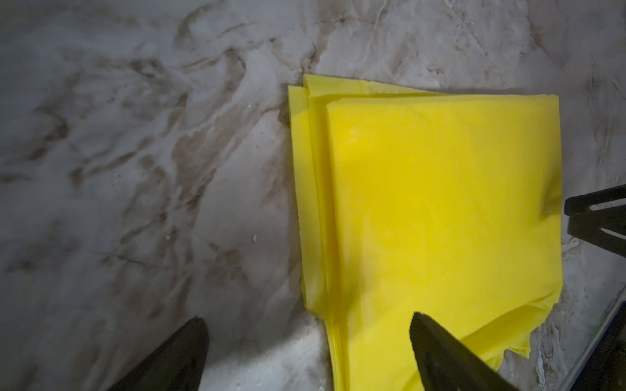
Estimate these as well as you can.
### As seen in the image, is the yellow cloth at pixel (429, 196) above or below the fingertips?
Above

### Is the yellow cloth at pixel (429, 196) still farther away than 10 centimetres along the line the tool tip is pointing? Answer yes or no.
No

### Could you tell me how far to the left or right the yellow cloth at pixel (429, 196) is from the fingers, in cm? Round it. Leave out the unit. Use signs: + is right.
7

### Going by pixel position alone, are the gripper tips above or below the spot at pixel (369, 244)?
Below

